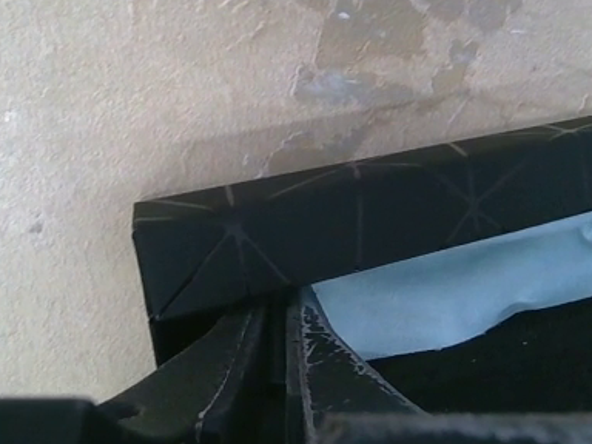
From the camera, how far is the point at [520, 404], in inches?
Roughly 6.6 inches

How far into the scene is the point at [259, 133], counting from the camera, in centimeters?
Roughly 14.8 centimeters

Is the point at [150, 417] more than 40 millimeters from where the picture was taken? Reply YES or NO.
YES

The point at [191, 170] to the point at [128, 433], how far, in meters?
Roughly 0.112 meters

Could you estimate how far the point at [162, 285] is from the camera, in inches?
Roughly 4.6 inches

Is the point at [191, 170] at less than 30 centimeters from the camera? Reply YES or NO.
YES

